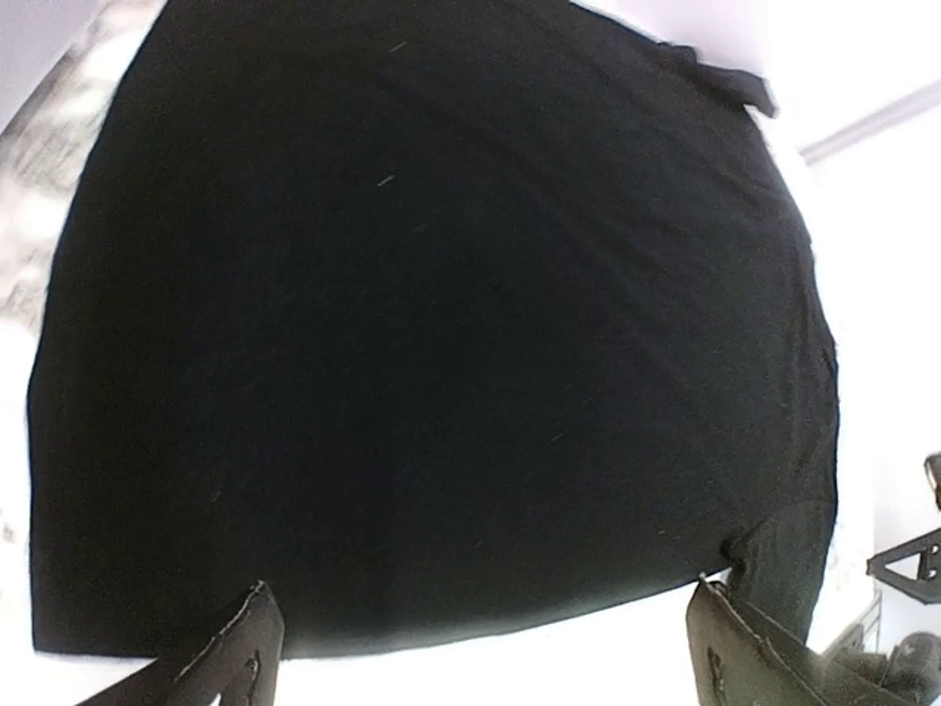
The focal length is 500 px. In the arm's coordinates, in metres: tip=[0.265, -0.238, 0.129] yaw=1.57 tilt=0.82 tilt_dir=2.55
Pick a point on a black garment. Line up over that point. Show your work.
Black garment: pixel (435, 337)
Spot straight below the gripper: (336, 543)
Error right in the image ~ 0.048 m
Error up in the image ~ 0.097 m
Image right, in the arm's axes = (cos(yaw), sin(yaw)) = (cos(1.57), sin(1.57)) = (0.001, 1.000)
Image up, in the arm's axes = (-sin(yaw), cos(yaw)) = (-1.000, 0.001)
Move = error right * image right + error up * image up = 0.048 * (0.001, 1.000) + 0.097 * (-1.000, 0.001) = (-0.097, 0.048) m
Target = tip + move = (0.265, -0.238) + (-0.097, 0.048) = (0.168, -0.190) m
Distance to move = sqrt((-0.097)**2 + 0.048**2) = 0.108 m
Lined up already (within 0.02 m)? 0.108 >= 0.02, so no
